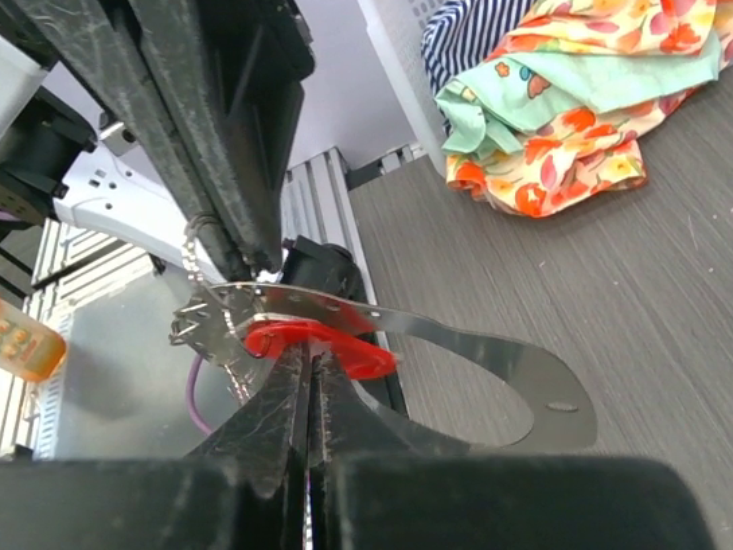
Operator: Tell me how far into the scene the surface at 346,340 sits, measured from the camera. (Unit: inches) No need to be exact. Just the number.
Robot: 6
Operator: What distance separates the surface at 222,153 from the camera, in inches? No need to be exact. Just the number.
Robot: 5
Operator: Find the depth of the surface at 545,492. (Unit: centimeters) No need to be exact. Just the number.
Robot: 3
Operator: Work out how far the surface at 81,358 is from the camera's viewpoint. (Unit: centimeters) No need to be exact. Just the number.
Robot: 79
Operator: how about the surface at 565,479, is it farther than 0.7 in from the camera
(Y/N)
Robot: Y.
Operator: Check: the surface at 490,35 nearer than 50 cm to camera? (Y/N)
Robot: N.
